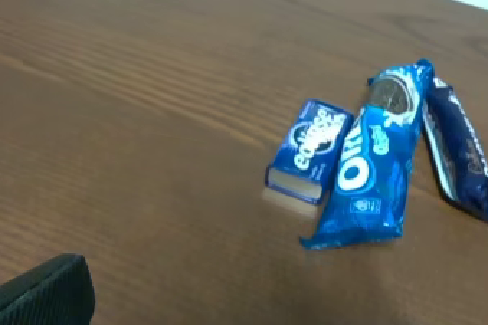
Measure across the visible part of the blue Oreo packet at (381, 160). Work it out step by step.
Real span ≈ 4.5 cm
Opposite edges: (343, 144), (409, 172)
Span in the image = √((409 - 343)² + (172 - 144)²) = 72 px
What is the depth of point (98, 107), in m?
0.339
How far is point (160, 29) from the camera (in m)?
0.428
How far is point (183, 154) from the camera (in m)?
0.317
